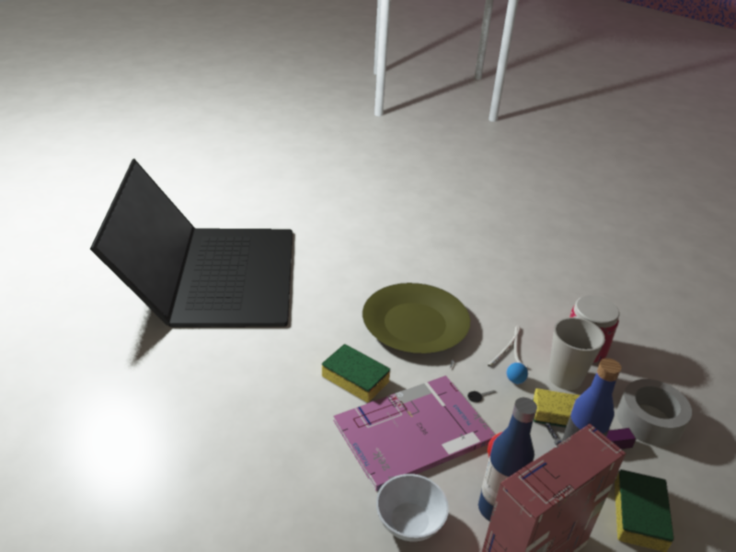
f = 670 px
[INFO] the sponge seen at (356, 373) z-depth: 1.20 m.
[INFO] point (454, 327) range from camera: 1.36 m.
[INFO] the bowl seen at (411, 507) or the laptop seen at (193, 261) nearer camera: The bowl.
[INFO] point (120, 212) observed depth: 1.34 m.
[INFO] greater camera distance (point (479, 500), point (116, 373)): Point (116, 373).
